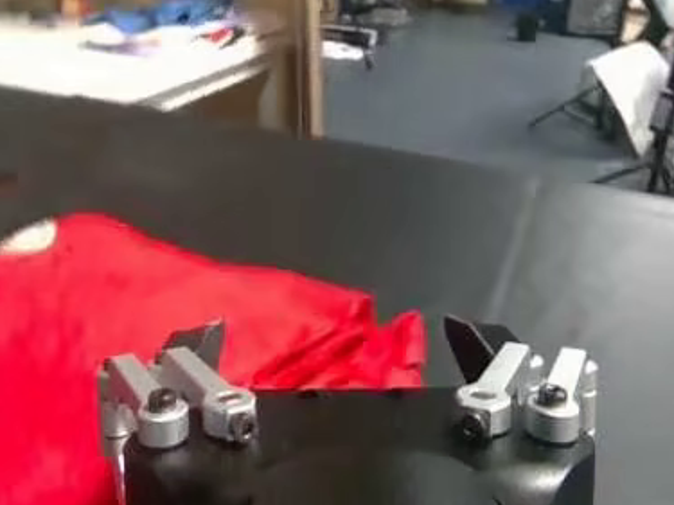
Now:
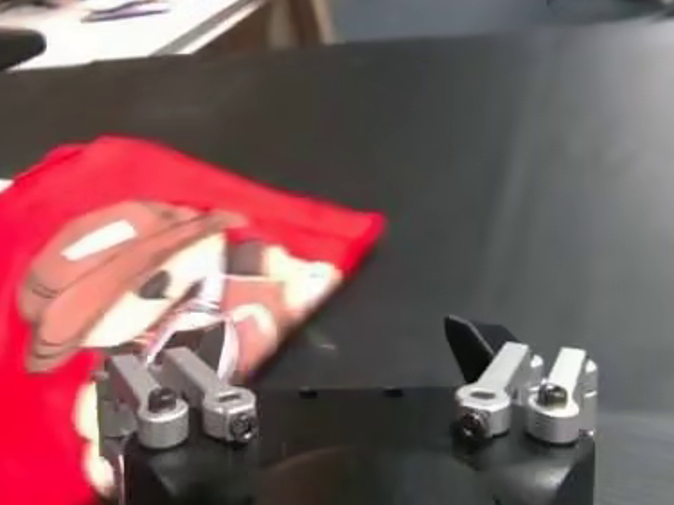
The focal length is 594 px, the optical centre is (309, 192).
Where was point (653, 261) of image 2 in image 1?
[625, 483]
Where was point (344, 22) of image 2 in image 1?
[333, 103]
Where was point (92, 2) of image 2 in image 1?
[92, 31]
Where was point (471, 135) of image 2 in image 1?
[448, 278]
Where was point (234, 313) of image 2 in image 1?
hidden
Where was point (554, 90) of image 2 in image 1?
[538, 247]
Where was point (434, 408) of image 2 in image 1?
on the gripper
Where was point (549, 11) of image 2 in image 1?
[528, 135]
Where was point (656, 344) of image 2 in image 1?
out of view
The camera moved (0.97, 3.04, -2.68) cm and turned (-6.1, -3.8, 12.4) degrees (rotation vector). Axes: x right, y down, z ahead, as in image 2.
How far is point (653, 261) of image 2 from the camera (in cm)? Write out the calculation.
Same point in image 1: (625, 483)
Lens distortion: small
With the camera's turn undone = (625, 483) rotated by (6.1, 3.8, -12.4) degrees = (713, 341)
Parallax in y = 341 - 261 = 80 px
Pixels from centre = 341 - 192 = 149 px
Depth = (focal length · move down - pixels from centre · move ahead) / parallax = (594 · 3.04 - 149 · (-2.68)) / 80 = (1805.76 - (-399.32)) / 80 = 2205.08 / 80 = 27.6 cm
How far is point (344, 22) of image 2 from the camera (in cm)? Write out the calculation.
Same point in image 1: (333, 103)
Lens distortion: small
With the camera's turn undone = (333, 103) rotated by (6.1, 3.8, -12.4) degrees = (346, 30)
Parallax in y = 30 - 22 = 8 px, too small to triangulate
Estimated depth ≈ 351.4 cm
